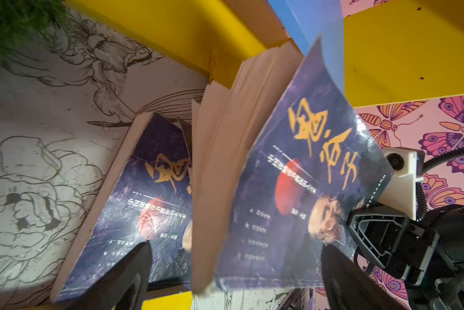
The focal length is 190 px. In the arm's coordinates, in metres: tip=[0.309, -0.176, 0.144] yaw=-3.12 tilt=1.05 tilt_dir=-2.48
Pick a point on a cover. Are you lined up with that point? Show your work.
Cover: at (317, 164)
Spot straight below the gripper: (127, 220)
Gap right in the picture ≈ 0.062 m
Gap up in the picture ≈ 0.043 m
Picture right, in the arm's axes = (cos(yaw), sin(yaw)) = (cos(-3.12), sin(-3.12)) = (-1.000, -0.022)
Picture up, in the arm's axes = (-sin(yaw), cos(yaw)) = (0.022, -1.000)
Move = gap right × picture right + gap up × picture up = 0.062 × (-1.000, -0.022) + 0.043 × (0.022, -1.000) = (-0.061, -0.044) m
New position = tip + move = (0.309, -0.176) + (-0.061, -0.044) = (0.248, -0.220) m
Length of the move = √((-0.061)² + (-0.044)²) = 0.075 m
Lined up (within 0.02 m)? 0.075 ≥ 0.02, so no
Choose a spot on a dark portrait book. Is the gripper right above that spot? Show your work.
Dark portrait book: at (295, 165)
Spot straight below the gripper: (127, 220)
Gap right in the picture ≈ 0.035 m
Gap up in the picture ≈ 0.042 m
Picture right, in the arm's axes = (cos(yaw), sin(yaw)) = (cos(-3.12), sin(-3.12)) = (-1.000, -0.022)
Picture up, in the arm's axes = (-sin(yaw), cos(yaw)) = (0.022, -1.000)
Move = gap right × picture right + gap up × picture up = 0.035 × (-1.000, -0.022) + 0.042 × (0.022, -1.000) = (-0.034, -0.043) m
New position = tip + move = (0.309, -0.176) + (-0.034, -0.043) = (0.275, -0.219) m
Length of the move = √((-0.034)² + (-0.043)²) = 0.055 m
Lined up (within 0.02 m)? 0.055 ≥ 0.02, so no
